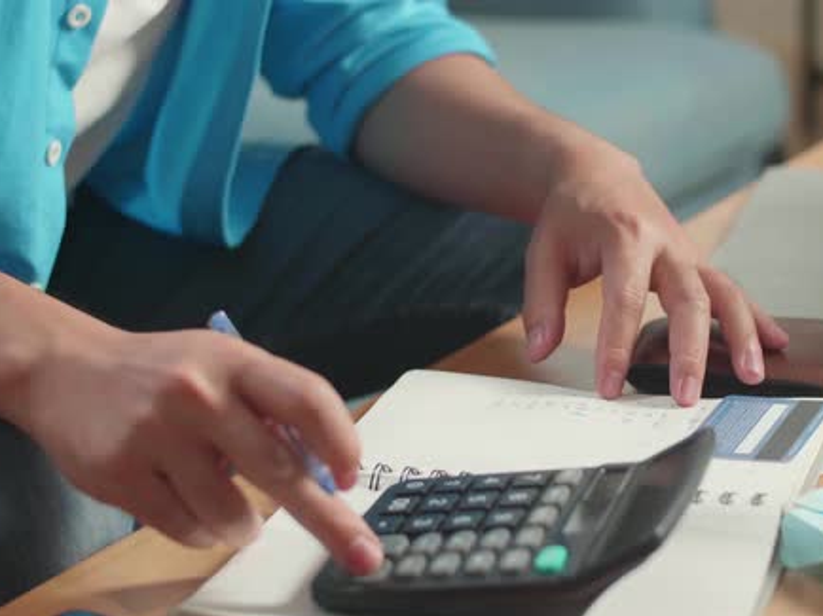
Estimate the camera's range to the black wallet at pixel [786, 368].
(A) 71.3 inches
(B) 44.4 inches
B

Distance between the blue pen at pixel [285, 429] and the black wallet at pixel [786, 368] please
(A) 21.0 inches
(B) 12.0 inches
B

